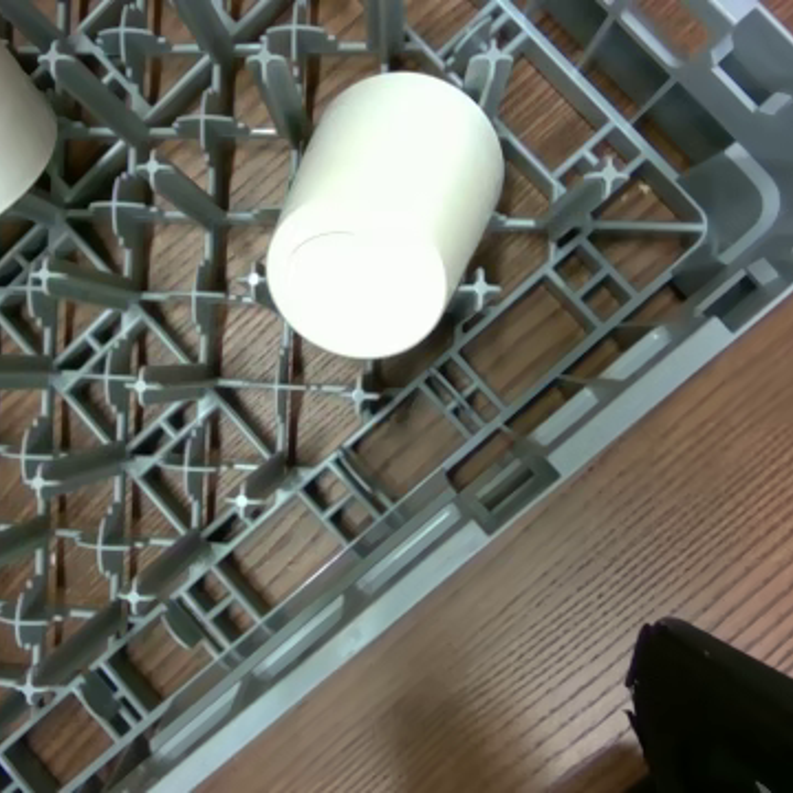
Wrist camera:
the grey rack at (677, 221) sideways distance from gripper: Right: 0.158 m.
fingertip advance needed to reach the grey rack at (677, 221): 0.229 m.
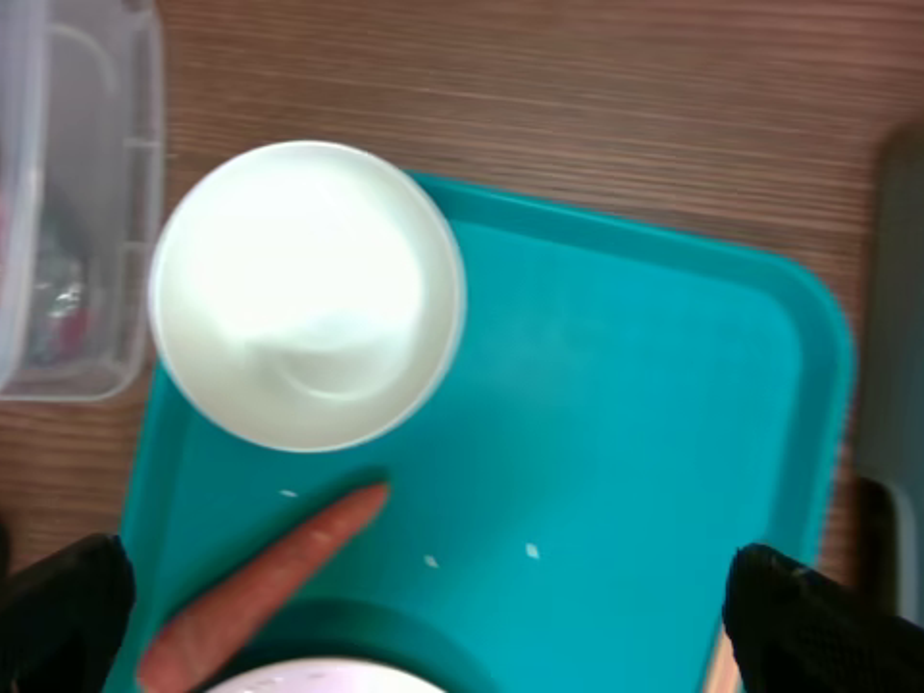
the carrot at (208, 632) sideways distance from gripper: Left: 0.091 m.
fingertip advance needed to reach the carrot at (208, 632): 0.107 m.
